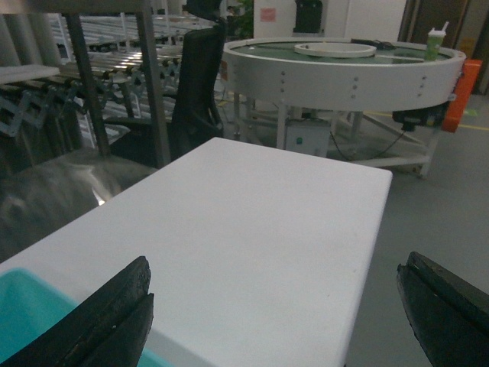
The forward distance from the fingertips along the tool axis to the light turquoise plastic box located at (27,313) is 5.4 in.
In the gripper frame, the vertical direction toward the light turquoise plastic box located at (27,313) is down.
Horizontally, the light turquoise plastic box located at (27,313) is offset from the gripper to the left.
